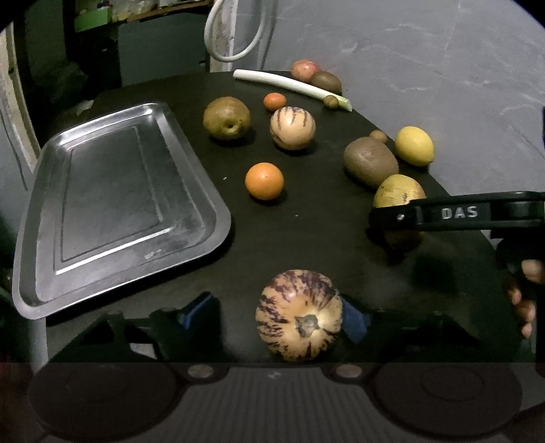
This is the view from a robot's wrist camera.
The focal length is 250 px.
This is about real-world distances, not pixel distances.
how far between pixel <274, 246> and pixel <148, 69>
44.9 in
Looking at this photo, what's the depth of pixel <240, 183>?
9.8 in
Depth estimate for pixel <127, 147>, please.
10.6 in
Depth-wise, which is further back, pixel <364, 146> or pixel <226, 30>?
pixel <226, 30>
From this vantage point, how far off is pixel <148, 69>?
33.3 in
